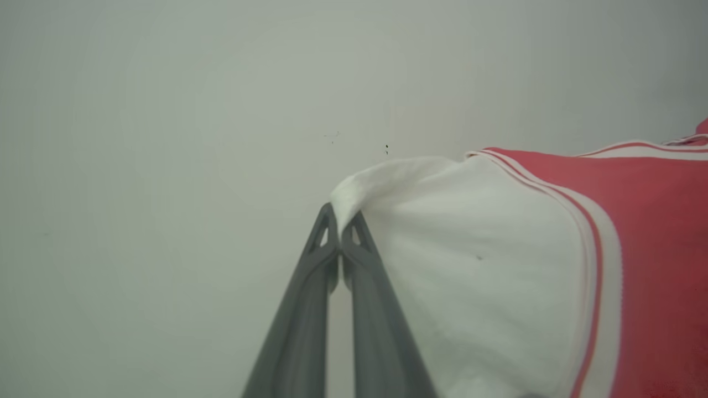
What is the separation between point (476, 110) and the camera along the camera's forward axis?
1.512 ft

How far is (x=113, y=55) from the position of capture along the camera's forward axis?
37.7 centimetres

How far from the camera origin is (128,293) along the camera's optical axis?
1.247 feet

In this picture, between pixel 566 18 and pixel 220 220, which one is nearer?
pixel 220 220

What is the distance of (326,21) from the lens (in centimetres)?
43.0

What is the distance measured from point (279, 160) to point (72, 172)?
0.956 ft

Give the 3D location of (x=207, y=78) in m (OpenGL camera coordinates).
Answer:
(-0.219, 0.170, -0.402)

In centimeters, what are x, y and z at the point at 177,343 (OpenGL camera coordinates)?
(-26.4, -23.0, -39.7)

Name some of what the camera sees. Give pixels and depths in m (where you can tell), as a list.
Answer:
- pale plain wall (220, 83): 0.405 m
- white sleeve (470, 266)

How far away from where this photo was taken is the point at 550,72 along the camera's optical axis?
494 millimetres

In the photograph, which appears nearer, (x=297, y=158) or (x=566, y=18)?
(x=297, y=158)

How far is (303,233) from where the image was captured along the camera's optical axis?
1.376 ft

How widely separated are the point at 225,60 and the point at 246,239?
0.275 meters

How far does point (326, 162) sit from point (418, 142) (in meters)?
0.154

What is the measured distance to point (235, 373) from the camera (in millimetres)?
416

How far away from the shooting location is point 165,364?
0.396m

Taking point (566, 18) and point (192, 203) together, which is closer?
point (192, 203)

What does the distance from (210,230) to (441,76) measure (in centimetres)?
44.8
